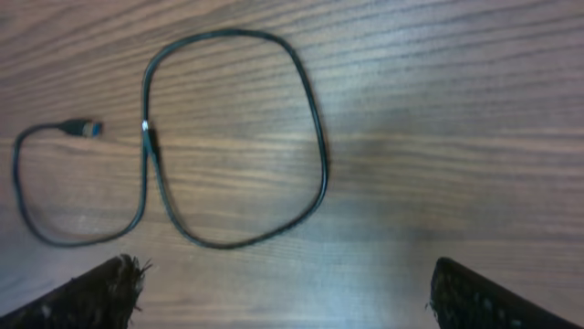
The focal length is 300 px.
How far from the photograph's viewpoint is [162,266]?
29.5 centimetres

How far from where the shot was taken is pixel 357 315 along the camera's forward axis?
0.253 m

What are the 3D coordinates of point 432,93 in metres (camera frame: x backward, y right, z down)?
(-0.206, 0.100, -0.048)

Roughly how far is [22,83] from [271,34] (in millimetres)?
264

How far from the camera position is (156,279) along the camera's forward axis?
0.300 metres

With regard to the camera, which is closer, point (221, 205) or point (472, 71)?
point (472, 71)

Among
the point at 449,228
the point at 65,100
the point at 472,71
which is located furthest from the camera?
the point at 65,100

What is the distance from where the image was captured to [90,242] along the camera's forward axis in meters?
0.312

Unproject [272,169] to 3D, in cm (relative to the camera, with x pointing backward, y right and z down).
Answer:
(-24.6, -1.4, 0.5)

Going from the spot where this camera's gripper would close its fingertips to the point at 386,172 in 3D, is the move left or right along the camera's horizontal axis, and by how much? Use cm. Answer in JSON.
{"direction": "right", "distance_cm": 7.4}

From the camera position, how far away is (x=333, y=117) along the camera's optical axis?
22.5 cm

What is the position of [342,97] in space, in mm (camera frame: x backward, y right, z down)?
(-221, 40, -49)

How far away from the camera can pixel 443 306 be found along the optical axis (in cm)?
8.9

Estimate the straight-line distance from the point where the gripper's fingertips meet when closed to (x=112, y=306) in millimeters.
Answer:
51

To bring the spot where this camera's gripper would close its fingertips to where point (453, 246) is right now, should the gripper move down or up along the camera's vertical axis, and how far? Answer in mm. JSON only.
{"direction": "down", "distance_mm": 28}

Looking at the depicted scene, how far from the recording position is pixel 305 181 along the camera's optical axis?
0.241 meters

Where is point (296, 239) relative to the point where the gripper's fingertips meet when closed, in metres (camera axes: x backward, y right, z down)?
(-0.158, 0.006, 0.031)

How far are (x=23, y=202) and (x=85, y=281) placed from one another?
354 mm

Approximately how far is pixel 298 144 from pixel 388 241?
0.342 ft

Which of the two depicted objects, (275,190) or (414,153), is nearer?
(414,153)

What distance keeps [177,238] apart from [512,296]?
10.67 inches

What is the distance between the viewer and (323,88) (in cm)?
22.3

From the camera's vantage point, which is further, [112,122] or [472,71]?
[112,122]

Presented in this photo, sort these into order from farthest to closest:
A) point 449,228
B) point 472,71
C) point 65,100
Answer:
point 65,100 > point 449,228 > point 472,71

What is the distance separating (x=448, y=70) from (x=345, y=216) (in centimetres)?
12.9

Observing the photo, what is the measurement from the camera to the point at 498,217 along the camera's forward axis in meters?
0.210

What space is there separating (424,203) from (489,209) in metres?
0.044
